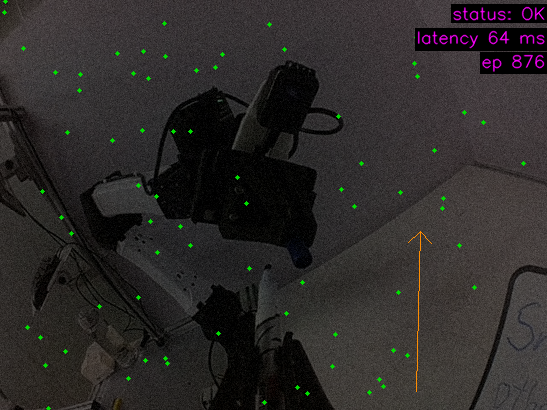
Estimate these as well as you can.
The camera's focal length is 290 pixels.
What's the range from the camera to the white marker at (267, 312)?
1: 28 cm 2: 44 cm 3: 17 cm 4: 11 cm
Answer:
4
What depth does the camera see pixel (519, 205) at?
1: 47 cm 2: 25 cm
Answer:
1
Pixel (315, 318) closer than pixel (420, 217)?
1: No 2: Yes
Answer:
2
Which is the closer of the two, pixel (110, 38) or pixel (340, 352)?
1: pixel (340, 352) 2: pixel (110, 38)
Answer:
1
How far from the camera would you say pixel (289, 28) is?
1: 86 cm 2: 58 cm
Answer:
2
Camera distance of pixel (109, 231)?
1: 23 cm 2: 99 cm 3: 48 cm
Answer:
3
